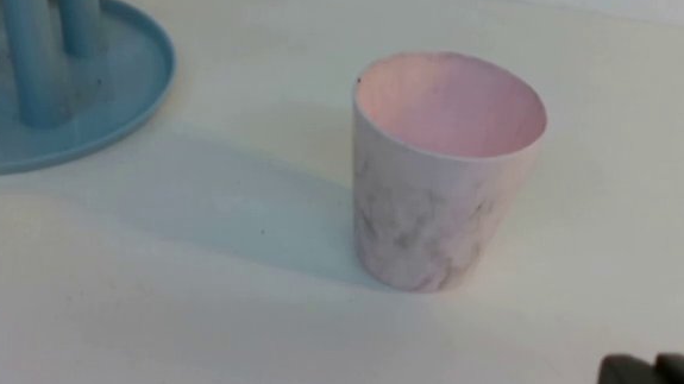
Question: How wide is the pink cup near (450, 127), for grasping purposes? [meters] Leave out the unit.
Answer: 0.07

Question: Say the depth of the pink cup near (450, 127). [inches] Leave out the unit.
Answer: 13

